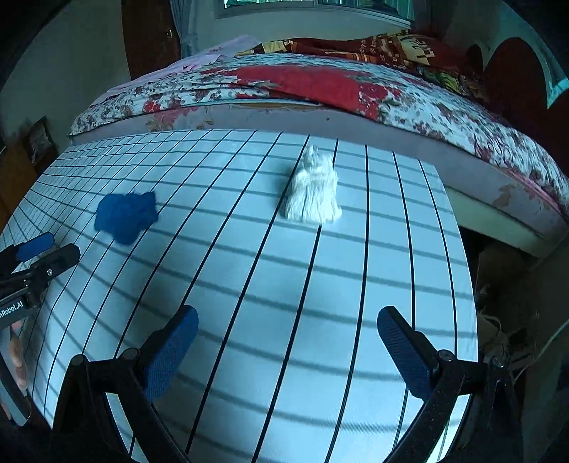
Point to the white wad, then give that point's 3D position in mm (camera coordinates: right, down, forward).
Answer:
(313, 192), at (24, -47, 192)

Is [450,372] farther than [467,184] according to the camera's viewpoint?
No

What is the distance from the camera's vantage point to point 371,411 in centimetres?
10.6

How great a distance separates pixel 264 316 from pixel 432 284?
147mm

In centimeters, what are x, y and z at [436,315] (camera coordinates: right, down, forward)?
(12.4, 5.8, 14.3)

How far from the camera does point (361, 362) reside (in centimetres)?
12.8

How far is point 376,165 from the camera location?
265mm

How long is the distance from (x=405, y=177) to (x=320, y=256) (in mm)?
178

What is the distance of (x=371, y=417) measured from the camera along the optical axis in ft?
0.339

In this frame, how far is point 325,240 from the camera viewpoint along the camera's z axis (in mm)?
191

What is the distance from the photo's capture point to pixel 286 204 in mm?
220

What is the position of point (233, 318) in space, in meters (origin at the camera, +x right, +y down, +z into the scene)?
(-0.039, 0.054, 0.151)

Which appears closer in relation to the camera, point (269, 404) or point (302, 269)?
point (269, 404)

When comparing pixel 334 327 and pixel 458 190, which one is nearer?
pixel 334 327

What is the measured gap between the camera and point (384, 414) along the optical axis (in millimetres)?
103

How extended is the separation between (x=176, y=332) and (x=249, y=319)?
7.2cm

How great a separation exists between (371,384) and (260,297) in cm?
10.4

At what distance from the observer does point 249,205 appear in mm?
221
